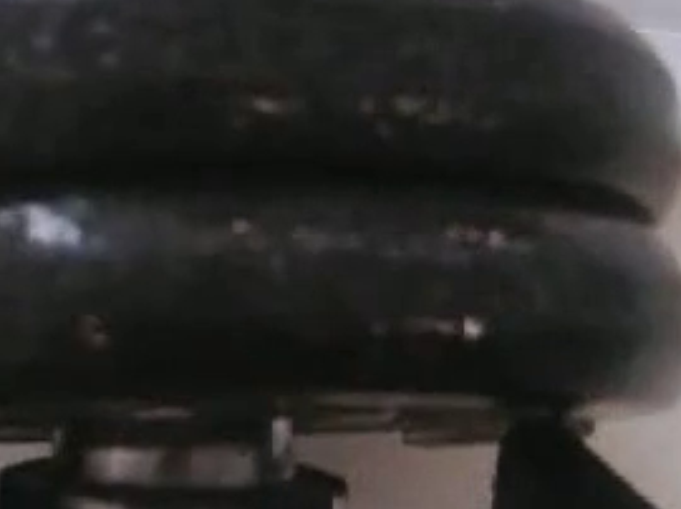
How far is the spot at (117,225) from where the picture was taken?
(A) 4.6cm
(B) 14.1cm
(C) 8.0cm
C
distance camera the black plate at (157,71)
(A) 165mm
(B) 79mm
B
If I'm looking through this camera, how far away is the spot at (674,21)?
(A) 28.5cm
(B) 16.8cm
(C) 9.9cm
B
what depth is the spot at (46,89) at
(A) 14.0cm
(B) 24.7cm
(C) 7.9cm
C
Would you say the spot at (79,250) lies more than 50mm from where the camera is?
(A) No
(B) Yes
B
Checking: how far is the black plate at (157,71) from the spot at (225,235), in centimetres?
1.1cm
